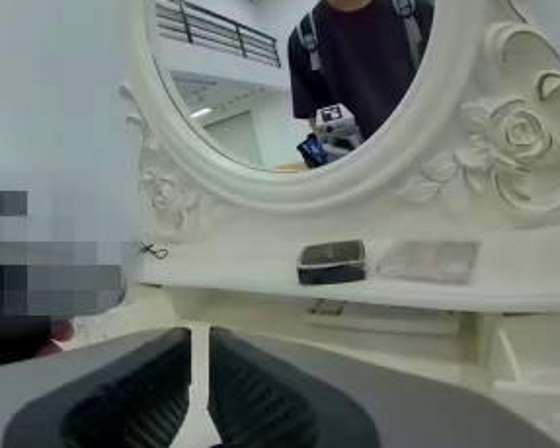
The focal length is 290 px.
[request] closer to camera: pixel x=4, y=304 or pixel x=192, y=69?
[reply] pixel x=4, y=304
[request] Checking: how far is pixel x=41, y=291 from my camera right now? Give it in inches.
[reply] Estimated at 4.0in.
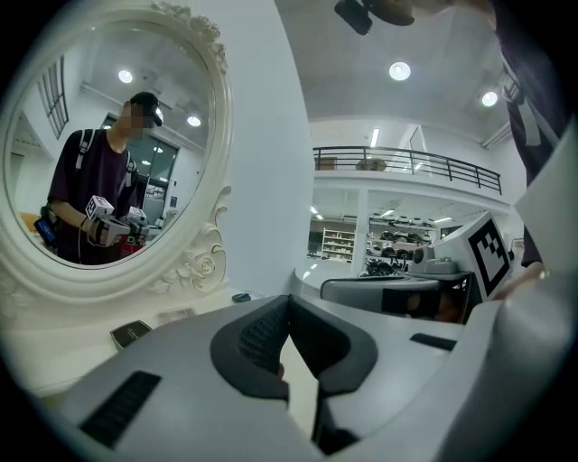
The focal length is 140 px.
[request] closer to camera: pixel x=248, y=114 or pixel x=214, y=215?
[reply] pixel x=214, y=215
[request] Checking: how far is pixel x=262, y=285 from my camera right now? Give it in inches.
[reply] Estimated at 28.0in.
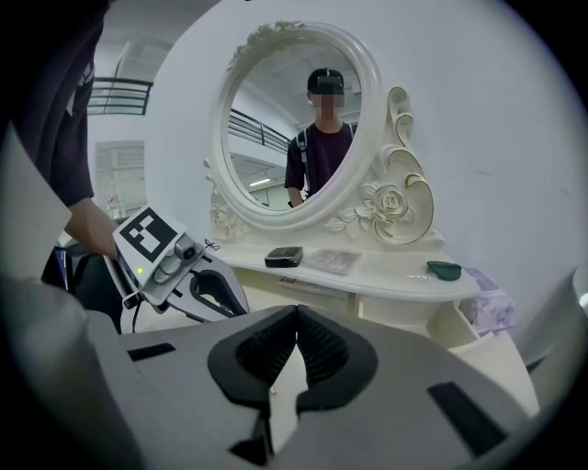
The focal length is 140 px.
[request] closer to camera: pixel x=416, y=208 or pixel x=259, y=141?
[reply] pixel x=416, y=208
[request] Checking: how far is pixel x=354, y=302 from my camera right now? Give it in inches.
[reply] Estimated at 10.0in.
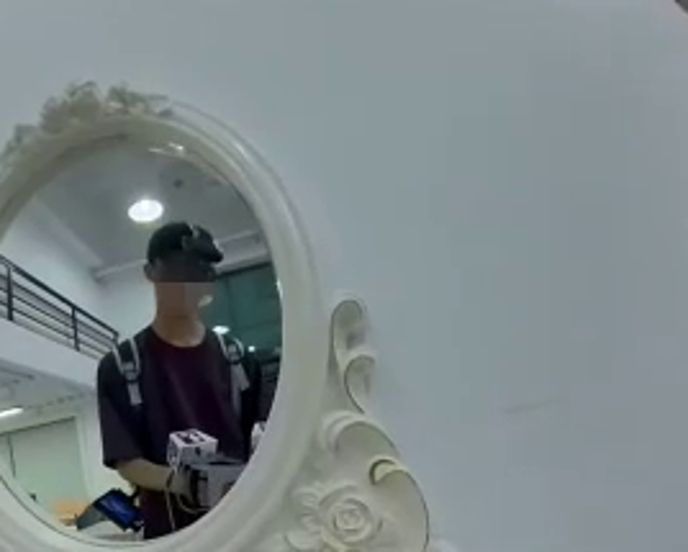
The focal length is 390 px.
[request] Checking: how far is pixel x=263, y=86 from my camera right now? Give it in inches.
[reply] Estimated at 22.7in.
